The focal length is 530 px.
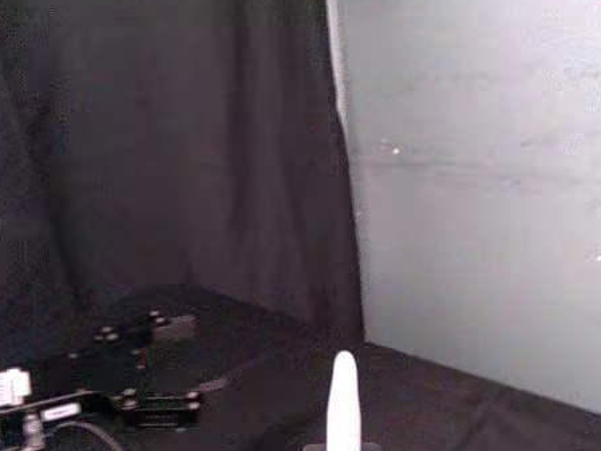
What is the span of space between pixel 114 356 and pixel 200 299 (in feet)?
1.453

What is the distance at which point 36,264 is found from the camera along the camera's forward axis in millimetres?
759

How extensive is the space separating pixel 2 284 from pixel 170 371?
1.011 ft

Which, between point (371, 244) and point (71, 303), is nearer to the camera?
point (71, 303)

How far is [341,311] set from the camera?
3.203ft

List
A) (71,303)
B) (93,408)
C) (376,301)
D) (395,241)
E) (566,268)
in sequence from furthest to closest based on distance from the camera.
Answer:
1. (376,301)
2. (395,241)
3. (71,303)
4. (566,268)
5. (93,408)

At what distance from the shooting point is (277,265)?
0.958 m

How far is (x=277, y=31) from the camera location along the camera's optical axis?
864mm

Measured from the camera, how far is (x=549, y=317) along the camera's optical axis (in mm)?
765

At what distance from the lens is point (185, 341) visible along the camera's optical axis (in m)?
0.683

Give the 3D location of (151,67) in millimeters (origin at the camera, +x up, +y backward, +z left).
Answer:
(233, -800, 220)

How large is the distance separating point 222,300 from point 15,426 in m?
0.475

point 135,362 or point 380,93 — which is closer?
point 135,362

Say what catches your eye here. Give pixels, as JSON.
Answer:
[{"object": "white handle", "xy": [343, 430]}]

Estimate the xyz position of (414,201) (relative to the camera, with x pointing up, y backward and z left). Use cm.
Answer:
(3.9, -88.0, -18.9)

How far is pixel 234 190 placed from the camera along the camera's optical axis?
906mm

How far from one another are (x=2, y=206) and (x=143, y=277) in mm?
239

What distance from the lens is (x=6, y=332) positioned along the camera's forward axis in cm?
75.2
